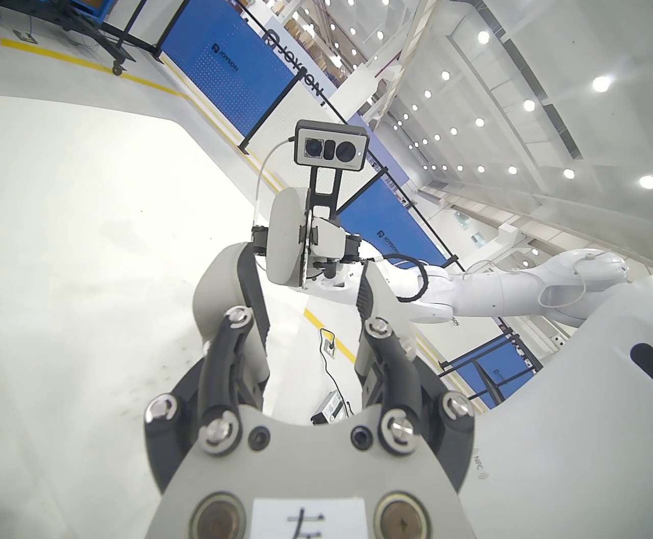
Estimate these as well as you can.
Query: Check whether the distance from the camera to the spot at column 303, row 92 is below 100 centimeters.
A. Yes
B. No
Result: B
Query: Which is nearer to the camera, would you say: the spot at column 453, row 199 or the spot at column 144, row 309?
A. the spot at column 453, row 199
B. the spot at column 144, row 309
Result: B
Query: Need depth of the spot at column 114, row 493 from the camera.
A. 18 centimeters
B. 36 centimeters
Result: A
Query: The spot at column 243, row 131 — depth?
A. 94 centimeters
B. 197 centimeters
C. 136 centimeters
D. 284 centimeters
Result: D
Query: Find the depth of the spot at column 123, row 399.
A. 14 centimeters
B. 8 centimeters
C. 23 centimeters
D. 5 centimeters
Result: C
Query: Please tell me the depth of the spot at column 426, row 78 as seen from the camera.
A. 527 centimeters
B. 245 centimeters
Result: A
